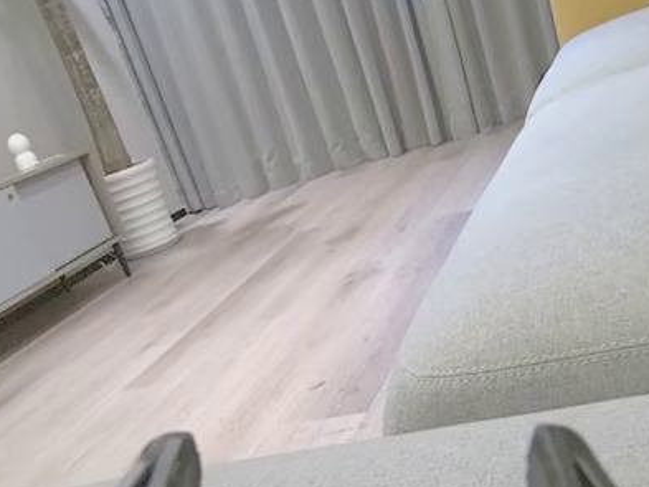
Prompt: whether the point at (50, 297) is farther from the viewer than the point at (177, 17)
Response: No.

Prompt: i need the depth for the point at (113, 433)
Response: Approx. 1.64 meters.

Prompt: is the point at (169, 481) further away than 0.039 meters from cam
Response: Yes.

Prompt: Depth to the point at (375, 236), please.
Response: Approx. 2.48 meters.

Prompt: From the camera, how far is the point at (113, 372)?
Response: Approx. 2.07 meters.

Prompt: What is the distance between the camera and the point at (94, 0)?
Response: Approx. 4.06 meters.

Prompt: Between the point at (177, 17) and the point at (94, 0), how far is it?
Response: Approx. 0.40 meters.

